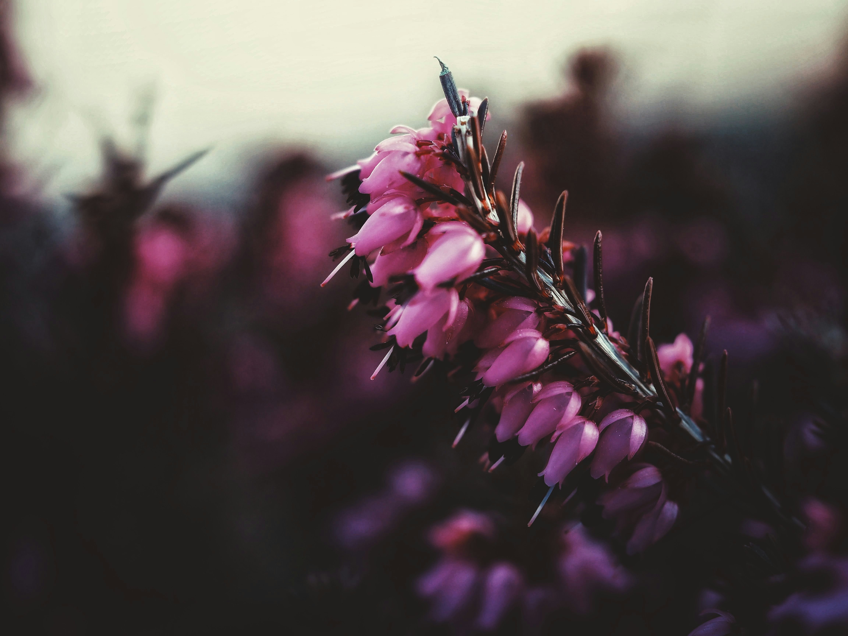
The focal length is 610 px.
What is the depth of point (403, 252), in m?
0.050
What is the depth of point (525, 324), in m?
0.049
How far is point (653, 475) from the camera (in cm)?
5.2
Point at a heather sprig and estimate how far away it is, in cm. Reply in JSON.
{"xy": [533, 328], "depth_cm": 4.9}
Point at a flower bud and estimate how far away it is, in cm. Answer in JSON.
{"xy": [617, 441], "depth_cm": 4.8}
